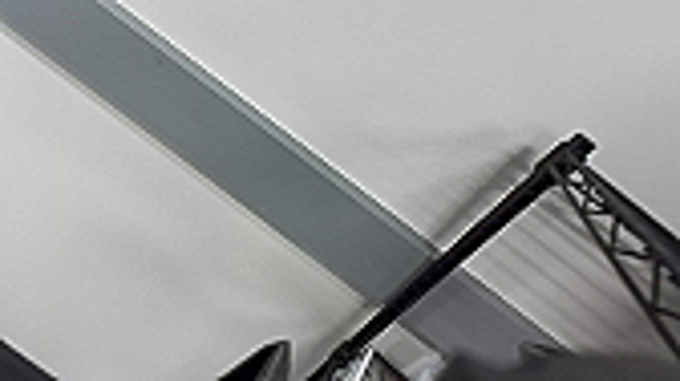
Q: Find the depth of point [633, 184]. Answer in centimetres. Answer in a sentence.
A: Looking through the camera, point [633, 184] is about 45.1 cm away.
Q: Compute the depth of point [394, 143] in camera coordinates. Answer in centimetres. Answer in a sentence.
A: Point [394, 143] is at a depth of 50.7 cm.
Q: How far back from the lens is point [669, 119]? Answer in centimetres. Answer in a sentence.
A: Point [669, 119] is at a depth of 41.3 cm.
